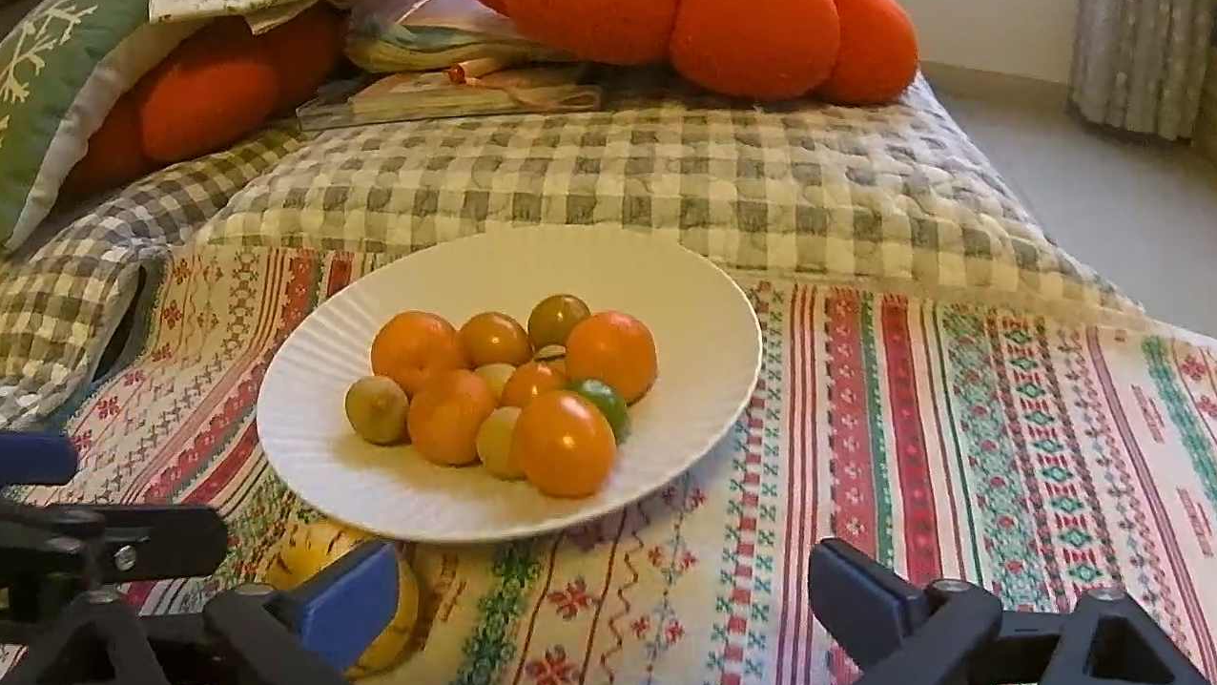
The horizontal direction the patterned cloth at <1029, 456> must move in the image to reach the orange fruit at <563, 439> is left.
For the patterned cloth at <1029, 456> to get to the white plate at <701, 322>, it must be dragged across the image to the left.
The way the patterned cloth at <1029, 456> must go, vertically in the frame, to land at the white plate at <701, 322> is up.
